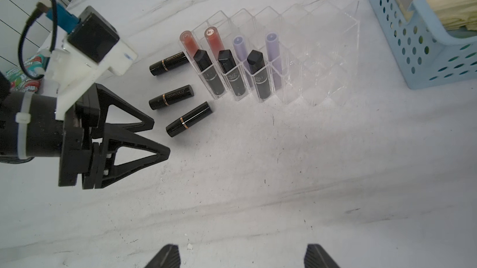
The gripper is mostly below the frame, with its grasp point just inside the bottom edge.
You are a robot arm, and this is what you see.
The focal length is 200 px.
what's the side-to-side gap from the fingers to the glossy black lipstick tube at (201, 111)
I'd say 6.6 cm to the left.

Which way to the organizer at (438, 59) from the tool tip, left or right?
Right, as far as I can tell.

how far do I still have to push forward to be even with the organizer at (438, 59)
About 15.7 cm along the axis.

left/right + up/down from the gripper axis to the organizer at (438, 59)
You'd move 20.4 cm to the right and 7.0 cm up.

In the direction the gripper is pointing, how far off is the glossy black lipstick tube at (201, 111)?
Approximately 24.0 cm.

